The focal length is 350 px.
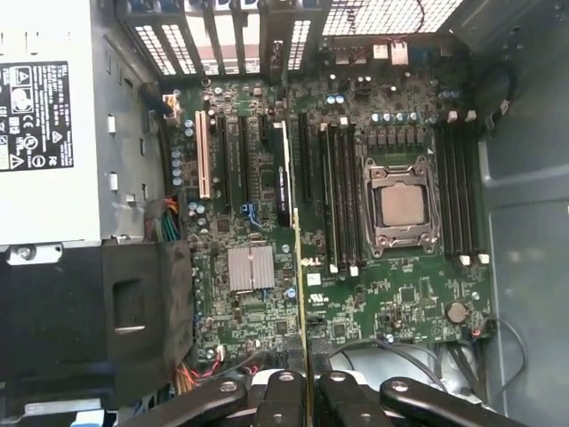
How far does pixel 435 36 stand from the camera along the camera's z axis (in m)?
0.34

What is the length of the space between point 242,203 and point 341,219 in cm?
10.2

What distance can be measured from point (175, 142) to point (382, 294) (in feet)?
0.86

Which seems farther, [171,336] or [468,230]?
[468,230]

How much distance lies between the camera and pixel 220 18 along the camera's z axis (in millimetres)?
264

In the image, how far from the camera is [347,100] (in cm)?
36.8

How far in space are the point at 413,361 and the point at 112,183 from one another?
30.6 centimetres

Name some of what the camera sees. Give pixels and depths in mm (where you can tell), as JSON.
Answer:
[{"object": "CPU socket", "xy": [400, 204], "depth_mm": 360}, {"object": "ram", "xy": [300, 302]}]

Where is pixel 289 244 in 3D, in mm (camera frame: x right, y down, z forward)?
(6, 26, 359)

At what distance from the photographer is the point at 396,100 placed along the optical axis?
14.61 inches

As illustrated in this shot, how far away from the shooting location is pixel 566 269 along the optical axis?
0.906ft

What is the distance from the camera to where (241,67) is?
34.3 cm

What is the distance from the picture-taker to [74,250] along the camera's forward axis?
0.664 ft

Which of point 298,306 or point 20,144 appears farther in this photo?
point 298,306

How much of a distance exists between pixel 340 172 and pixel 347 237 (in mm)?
67

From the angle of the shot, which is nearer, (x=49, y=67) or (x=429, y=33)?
(x=49, y=67)

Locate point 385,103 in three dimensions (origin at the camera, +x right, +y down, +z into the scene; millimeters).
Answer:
(108, -121, 370)

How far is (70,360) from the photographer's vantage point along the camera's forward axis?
200 millimetres
